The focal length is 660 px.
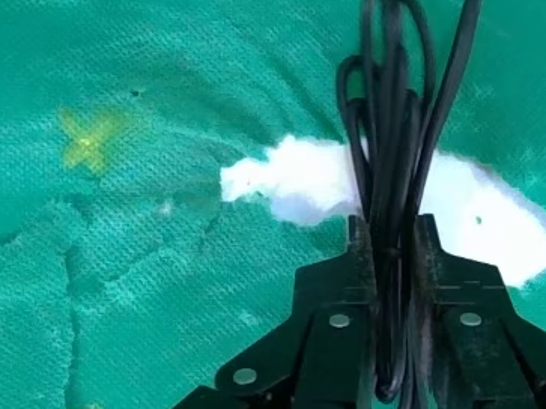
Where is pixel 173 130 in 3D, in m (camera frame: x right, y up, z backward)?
(-0.022, 0.016, -0.151)

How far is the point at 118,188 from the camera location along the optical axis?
149 mm

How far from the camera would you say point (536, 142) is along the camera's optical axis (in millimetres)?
172

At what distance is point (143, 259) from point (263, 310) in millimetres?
30

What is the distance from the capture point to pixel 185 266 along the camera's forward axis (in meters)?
0.153

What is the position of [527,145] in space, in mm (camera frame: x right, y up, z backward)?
(69, 16, -172)

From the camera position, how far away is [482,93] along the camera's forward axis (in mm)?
168

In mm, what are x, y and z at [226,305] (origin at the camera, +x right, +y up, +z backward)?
(-10, -24, -155)

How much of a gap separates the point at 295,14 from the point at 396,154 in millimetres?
40

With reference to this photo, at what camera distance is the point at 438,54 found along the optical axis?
16.2 cm

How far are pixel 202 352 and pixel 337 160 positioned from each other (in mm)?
56

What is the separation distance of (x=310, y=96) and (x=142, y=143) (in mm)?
40

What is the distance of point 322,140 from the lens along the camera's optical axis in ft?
0.518

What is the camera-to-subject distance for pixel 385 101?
0.503 ft

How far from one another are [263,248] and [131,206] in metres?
0.031

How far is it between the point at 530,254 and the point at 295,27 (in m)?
0.088

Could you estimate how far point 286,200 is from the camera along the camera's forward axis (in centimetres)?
15.6

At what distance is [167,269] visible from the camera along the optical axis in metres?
0.152
